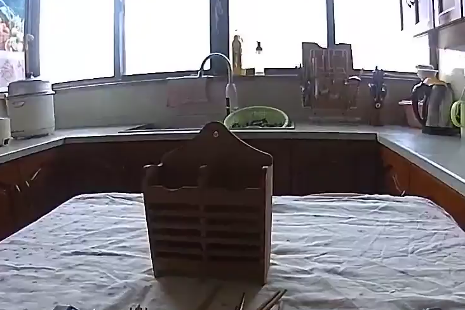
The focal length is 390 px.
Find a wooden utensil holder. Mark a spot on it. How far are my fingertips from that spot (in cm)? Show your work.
Where the fingertips would meet: pixel (248, 302), depth ≈ 12.9 cm
Wooden utensil holder: pixel (207, 196), depth ≈ 40.9 cm
Ahead = object depth - fingertip depth = 40.9 - 12.9 = 28.0 cm
Right of the fingertips ≈ -4.1 cm
Down from the fingertips ≈ -3.5 cm
Distance = √(ahead² + right² + down²) = √(28.0² + (-4.1)² + (-3.5)²) = 28.5 cm
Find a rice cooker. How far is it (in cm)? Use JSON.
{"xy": [31, 98], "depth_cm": 174.9}
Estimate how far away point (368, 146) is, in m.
1.516
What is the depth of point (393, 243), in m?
0.418
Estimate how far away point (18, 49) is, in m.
2.220
